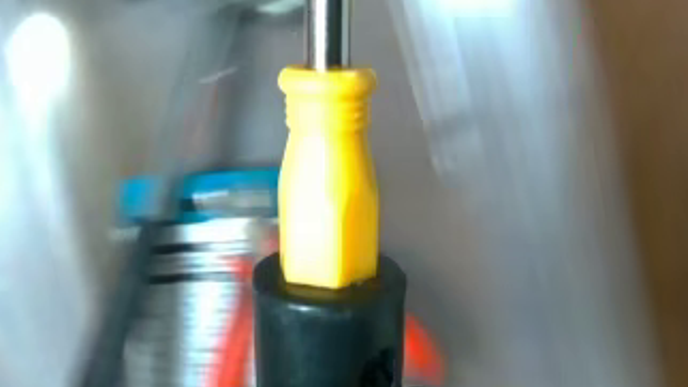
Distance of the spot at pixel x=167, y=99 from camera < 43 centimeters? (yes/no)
yes
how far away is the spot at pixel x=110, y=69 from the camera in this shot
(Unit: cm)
27.7 centimeters
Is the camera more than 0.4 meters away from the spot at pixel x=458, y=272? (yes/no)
no
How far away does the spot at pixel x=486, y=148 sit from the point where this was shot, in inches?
11.3 inches
